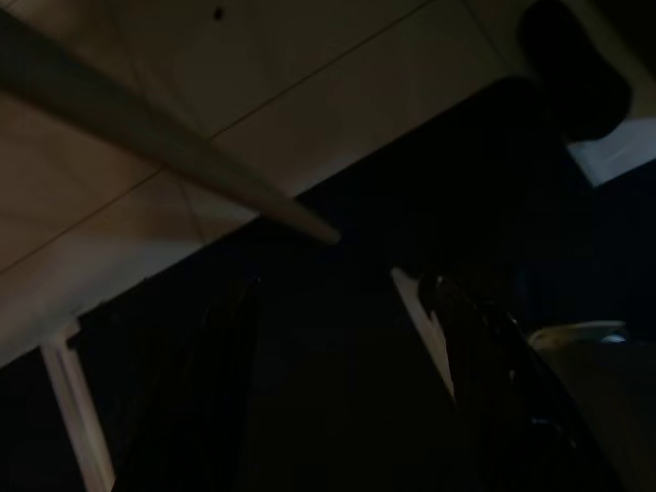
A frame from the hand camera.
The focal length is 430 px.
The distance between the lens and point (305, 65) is 74 centimeters.
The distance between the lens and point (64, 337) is 83 centimeters.
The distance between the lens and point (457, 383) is 10 centimeters.
